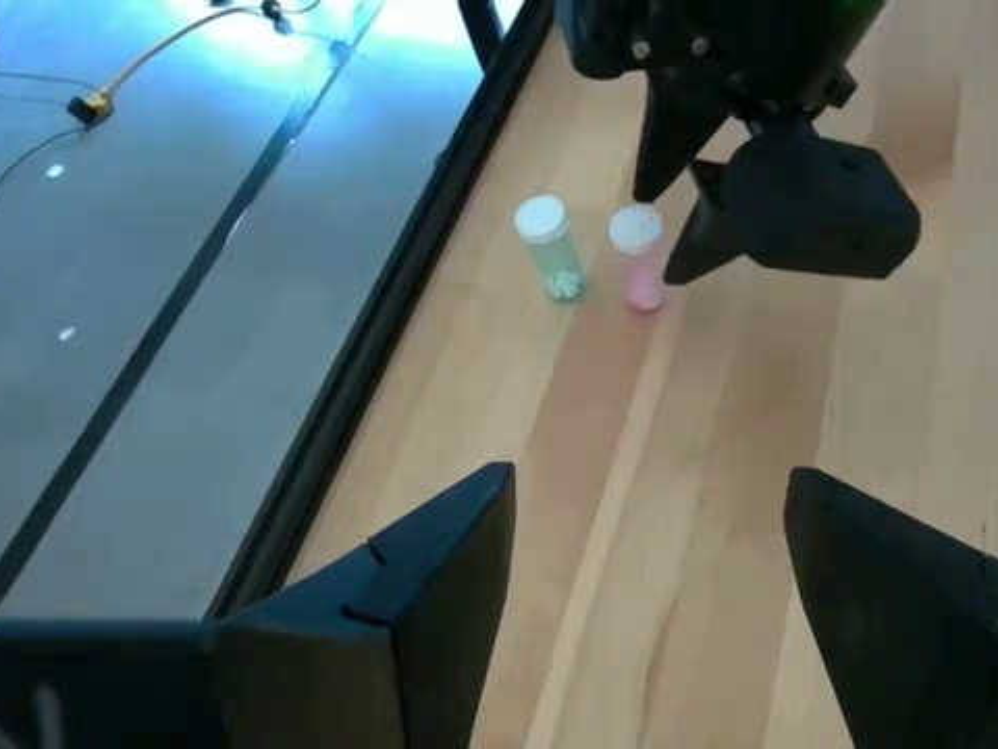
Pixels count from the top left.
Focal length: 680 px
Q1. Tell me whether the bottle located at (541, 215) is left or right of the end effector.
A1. Left, judging by the image.

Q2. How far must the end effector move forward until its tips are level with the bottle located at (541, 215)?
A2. About 25.5 centimetres.

